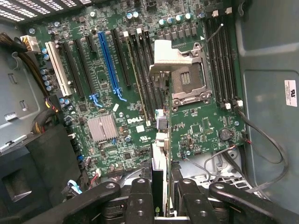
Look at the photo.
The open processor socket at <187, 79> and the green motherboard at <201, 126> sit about 0.088m from each other.
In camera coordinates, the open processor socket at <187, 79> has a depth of 0.305m.
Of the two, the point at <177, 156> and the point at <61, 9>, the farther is the point at <177, 156>.
